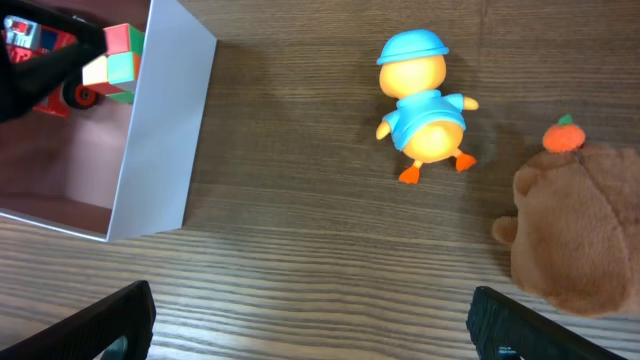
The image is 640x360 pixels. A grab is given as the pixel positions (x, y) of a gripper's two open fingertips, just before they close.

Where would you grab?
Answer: [[369, 124], [467, 130]]

